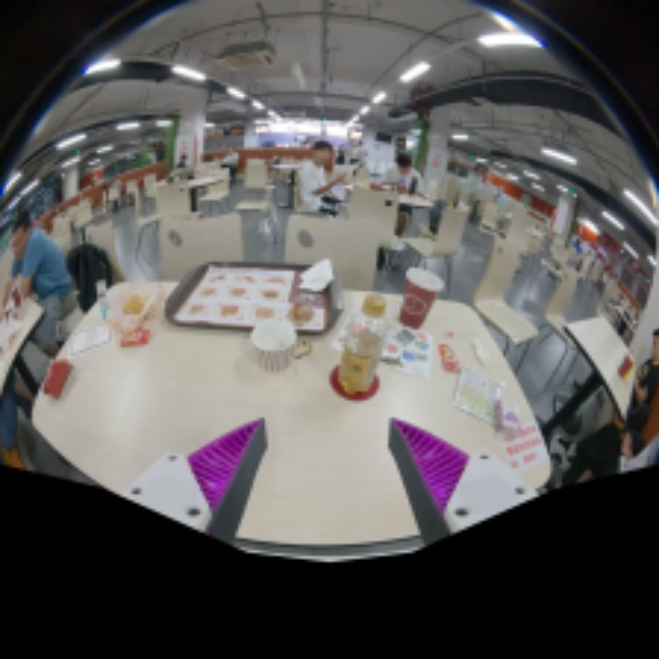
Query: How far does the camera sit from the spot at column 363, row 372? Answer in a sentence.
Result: It's roughly 38.8cm from the lens.
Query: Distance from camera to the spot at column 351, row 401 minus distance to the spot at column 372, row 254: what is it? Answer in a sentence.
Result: Depth difference is -50.1cm.
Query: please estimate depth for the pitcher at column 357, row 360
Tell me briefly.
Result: Depth: 37.3cm.
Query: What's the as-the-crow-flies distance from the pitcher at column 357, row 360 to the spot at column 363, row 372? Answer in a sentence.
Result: My estimate is 2.8cm.
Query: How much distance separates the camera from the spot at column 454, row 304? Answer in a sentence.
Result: I'd estimate 71.9cm.
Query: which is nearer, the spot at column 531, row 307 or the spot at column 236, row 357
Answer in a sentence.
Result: The nearer one is the spot at column 236, row 357.
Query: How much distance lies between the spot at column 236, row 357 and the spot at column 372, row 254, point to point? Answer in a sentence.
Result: I'd say 65.5cm.
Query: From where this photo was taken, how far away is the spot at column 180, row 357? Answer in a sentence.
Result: It's about 44.5cm away.
